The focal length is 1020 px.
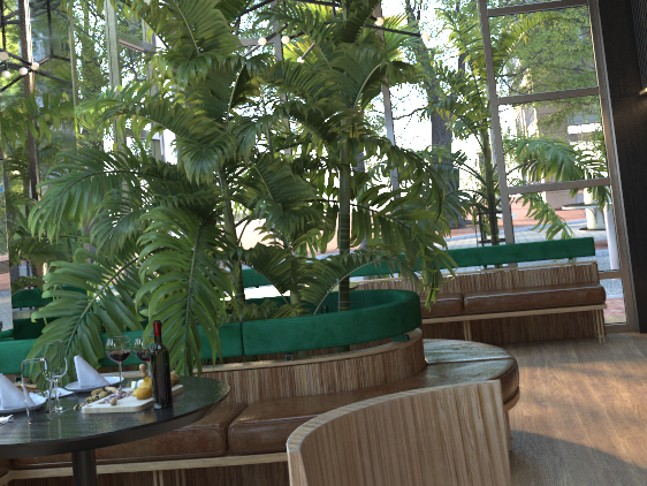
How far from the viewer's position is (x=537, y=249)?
9.05 m

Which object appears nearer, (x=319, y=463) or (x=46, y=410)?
(x=319, y=463)

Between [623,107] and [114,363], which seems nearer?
[114,363]

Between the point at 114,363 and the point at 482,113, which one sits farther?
the point at 482,113

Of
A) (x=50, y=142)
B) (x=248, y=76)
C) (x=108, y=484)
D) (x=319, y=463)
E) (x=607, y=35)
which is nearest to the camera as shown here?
(x=319, y=463)

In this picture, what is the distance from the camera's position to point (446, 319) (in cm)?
873

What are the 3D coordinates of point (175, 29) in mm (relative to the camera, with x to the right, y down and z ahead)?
(-869, -1244, 5881)

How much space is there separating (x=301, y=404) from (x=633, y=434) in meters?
1.93

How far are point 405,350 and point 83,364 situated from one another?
1810 millimetres

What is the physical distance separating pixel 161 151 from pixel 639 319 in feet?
14.7

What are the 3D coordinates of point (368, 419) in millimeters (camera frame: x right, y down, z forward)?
(67, 253, 1540)

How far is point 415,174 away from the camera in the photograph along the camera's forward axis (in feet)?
30.7

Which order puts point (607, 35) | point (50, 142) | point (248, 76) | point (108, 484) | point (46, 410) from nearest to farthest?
point (46, 410) < point (108, 484) < point (248, 76) < point (50, 142) < point (607, 35)

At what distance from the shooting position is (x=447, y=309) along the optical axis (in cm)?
872

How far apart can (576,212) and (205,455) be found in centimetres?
535

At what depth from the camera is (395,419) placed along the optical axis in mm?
1573

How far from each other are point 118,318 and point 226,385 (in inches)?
59.6

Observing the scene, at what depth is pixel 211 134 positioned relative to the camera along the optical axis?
5.80 m

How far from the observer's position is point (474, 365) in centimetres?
549

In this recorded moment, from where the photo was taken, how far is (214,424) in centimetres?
474

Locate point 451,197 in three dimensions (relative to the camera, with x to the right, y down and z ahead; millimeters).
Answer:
(1167, -416, 9324)

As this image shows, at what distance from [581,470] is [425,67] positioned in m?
4.97

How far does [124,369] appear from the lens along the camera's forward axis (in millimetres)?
6526
